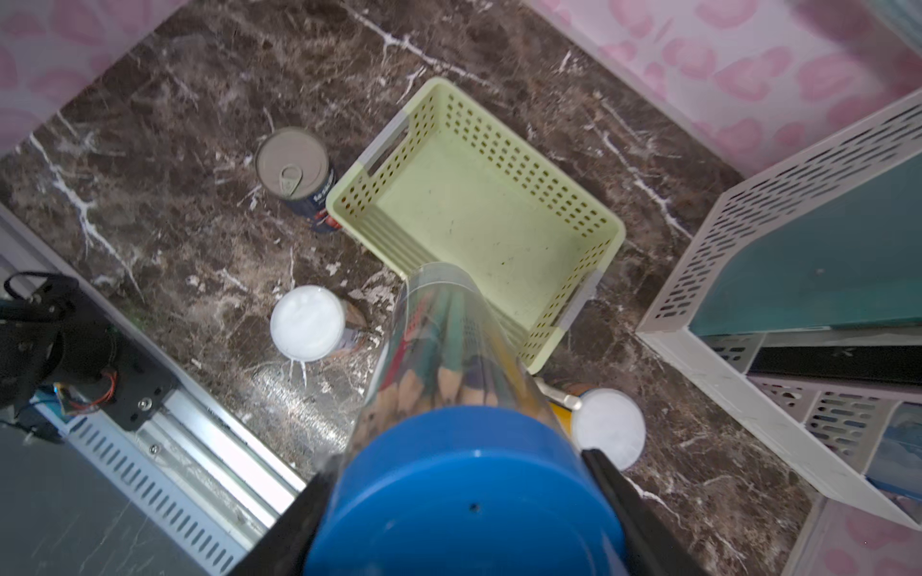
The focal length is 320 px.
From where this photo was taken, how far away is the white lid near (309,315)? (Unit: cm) Around 30.3 cm
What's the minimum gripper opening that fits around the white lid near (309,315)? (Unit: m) Around 0.067 m
